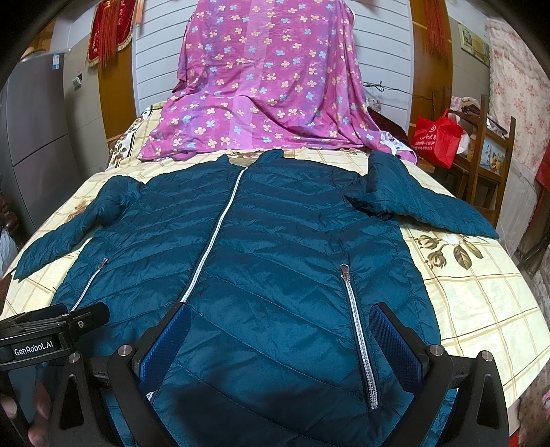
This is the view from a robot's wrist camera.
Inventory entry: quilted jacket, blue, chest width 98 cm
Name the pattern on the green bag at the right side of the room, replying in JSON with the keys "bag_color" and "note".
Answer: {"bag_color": "red", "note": "The bag at the right side is red, not green, and no clear pattern can be made out on it."}
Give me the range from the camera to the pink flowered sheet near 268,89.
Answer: I'd estimate 82.5 centimetres.
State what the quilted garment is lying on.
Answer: The quilted garment is lying on a bed with a cream, leaf-patterned cover.
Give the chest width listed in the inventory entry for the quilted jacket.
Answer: The inventory entry lists a chest width of 98 cm.
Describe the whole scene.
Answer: A dark blue quilted jacket is spread out on a bed with a cream patterned cover, with its sleeves stretched to both sides. Behind it hangs a pink-purple cloth with small flowers, and a red bag sits by a wooden chair on the right. Two dark gripper fingers with blue pads reach in from the bottom of the view.
